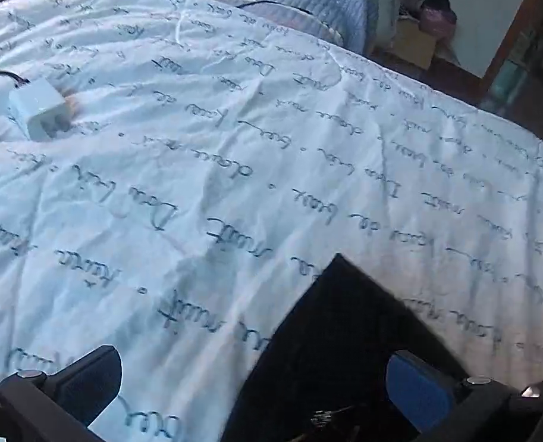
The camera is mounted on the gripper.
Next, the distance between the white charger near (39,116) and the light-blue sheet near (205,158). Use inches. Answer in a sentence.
I get 5.4 inches.
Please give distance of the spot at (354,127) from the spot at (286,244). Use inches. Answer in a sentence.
They're about 7.4 inches apart.
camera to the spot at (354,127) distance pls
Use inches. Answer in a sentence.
It's roughly 16.6 inches from the lens.
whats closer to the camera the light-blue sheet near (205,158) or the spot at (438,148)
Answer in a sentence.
The light-blue sheet near (205,158) is closest.
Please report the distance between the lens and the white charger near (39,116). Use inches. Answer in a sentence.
It's about 12.0 inches away.
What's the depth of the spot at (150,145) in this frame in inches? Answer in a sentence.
The camera is 12.5 inches from the spot at (150,145).
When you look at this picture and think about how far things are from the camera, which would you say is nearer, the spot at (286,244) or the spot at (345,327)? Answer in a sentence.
The nearer one is the spot at (345,327).
